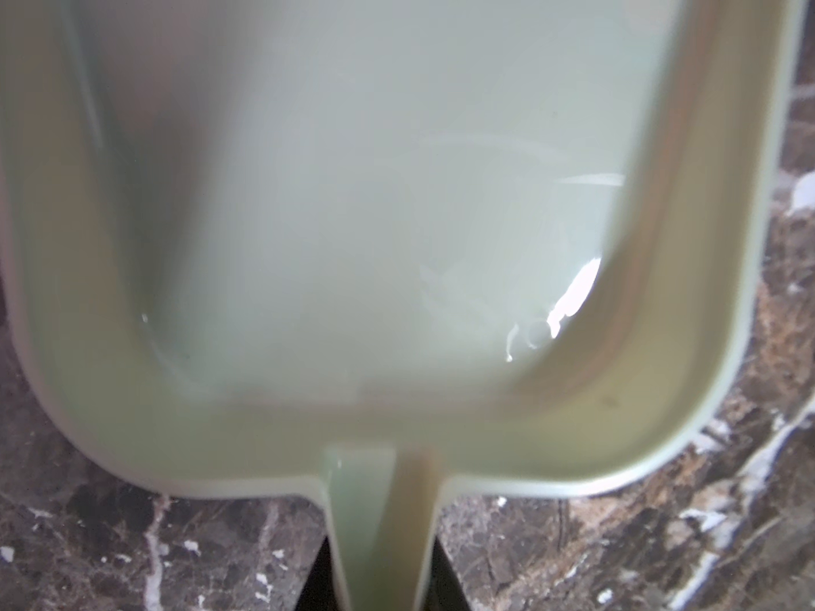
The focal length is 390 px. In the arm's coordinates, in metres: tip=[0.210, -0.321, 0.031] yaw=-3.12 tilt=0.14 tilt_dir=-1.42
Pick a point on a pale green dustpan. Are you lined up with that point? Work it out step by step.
Pale green dustpan: at (321, 204)
Going straight down, the gripper lands at: (378, 558)
Error right in the image ≈ -0.011 m
Error up in the image ≈ 0.076 m
Image right, in the arm's axes = (cos(yaw), sin(yaw)) = (cos(-3.12), sin(-3.12)) = (-1.000, -0.022)
Image up, in the arm's axes = (-sin(yaw), cos(yaw)) = (0.022, -1.000)
Move = error right * image right + error up * image up = -0.011 * (-1.000, -0.022) + 0.076 * (0.022, -1.000) = (0.013, -0.076) m
Target = tip + move = (0.210, -0.321) + (0.013, -0.076) = (0.223, -0.397) m
Length of the move = sqrt(0.013^2 + (-0.076)^2) = 0.077 m
Lined up (within 0.02 m)? 0.077 >= 0.02, so no
